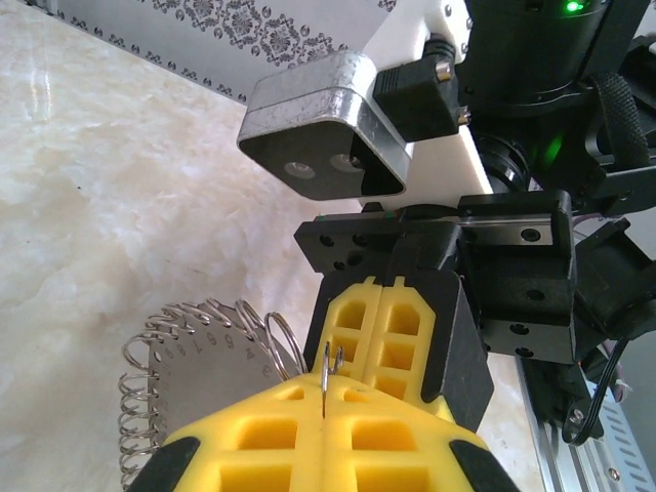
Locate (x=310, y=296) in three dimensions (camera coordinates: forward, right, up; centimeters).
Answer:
(36.3, -1.0, -4.2)

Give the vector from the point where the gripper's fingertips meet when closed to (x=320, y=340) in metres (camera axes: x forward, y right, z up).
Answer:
(0.039, -0.001, 0.004)

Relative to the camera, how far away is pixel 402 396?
110 mm

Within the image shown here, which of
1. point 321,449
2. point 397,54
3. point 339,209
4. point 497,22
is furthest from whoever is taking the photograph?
point 339,209

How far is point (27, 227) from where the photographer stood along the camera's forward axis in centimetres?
30.2

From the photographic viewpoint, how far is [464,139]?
0.406ft

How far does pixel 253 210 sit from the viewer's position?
41.6 centimetres

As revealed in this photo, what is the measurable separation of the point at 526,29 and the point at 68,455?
0.968 feet

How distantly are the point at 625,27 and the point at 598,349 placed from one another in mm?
380

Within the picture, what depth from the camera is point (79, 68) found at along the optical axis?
473mm

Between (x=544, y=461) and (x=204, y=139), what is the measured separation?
1.527 ft

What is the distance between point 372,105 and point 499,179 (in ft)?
0.312

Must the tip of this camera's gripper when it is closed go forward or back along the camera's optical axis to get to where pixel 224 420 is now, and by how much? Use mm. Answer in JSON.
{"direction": "back", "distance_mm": 23}

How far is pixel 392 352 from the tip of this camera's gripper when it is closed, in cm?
3.4

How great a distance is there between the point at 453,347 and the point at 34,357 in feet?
0.825

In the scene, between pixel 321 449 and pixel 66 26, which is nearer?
pixel 321 449

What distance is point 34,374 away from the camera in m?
0.237

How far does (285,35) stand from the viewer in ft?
1.921

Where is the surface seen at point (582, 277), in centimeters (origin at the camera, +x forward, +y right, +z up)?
(36.8, 24.1, -2.6)

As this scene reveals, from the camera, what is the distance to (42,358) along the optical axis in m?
0.244

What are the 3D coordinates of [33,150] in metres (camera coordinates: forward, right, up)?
(0.357, -0.258, 0.089)

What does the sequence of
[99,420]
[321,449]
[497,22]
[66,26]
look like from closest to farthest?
1. [321,449]
2. [497,22]
3. [99,420]
4. [66,26]

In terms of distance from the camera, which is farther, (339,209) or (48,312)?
(339,209)

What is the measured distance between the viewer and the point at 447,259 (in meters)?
0.126

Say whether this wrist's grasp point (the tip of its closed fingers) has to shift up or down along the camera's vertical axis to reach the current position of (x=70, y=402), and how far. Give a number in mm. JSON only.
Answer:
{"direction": "down", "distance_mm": 55}

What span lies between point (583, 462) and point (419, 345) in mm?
349

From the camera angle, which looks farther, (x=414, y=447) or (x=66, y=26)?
(x=66, y=26)
